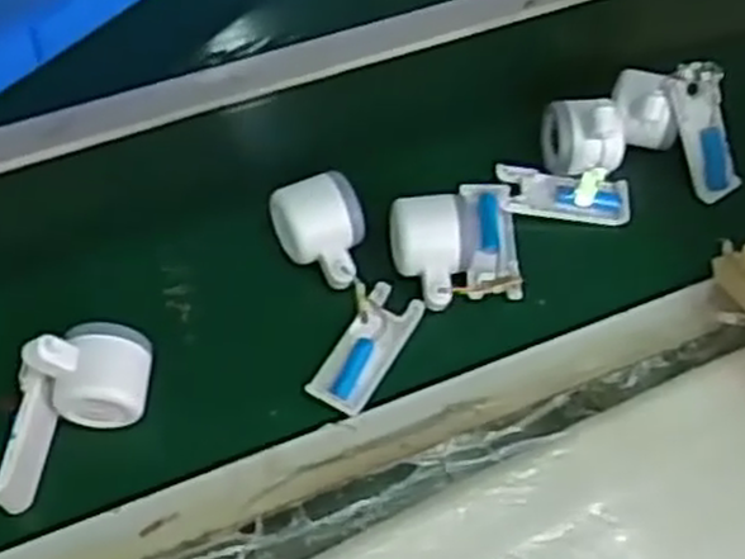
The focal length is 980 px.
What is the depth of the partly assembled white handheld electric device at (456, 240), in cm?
73.2
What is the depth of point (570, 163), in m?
0.72
